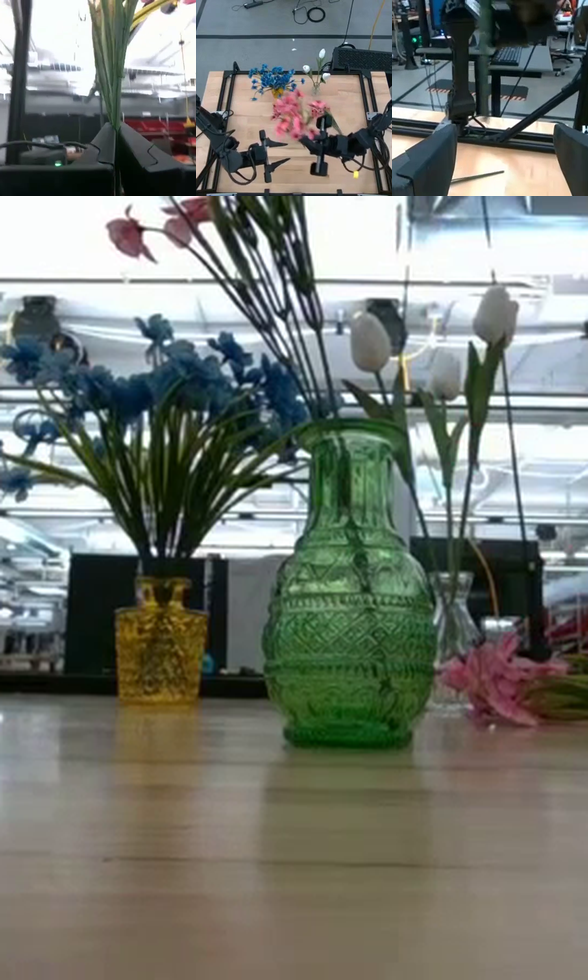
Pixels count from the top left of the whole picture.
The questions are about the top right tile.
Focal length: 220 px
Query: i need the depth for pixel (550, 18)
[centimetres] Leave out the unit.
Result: 24.8
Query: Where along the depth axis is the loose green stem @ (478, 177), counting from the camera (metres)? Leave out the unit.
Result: 0.568
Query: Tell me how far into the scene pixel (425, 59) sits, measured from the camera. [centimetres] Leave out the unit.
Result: 136.5
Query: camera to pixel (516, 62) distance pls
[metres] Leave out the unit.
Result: 1.305
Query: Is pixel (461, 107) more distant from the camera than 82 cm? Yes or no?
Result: No.
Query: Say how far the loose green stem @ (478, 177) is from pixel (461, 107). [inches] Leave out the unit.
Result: 8.0
